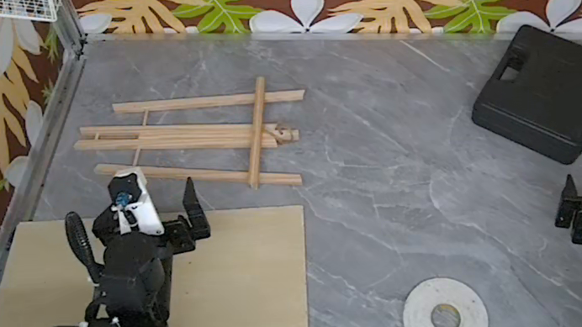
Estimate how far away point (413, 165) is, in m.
1.055
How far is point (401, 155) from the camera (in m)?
1.063
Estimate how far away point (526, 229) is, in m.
0.978
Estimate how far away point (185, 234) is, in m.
0.805
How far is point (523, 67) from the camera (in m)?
1.113
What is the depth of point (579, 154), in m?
1.027
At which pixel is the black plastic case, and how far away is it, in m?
(544, 81), 1.096 m
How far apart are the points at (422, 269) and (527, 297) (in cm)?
15.7
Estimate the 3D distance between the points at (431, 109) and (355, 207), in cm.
24.6
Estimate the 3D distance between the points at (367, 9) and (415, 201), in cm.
41.4
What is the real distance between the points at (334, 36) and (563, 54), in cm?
44.6
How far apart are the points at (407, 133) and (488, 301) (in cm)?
32.0
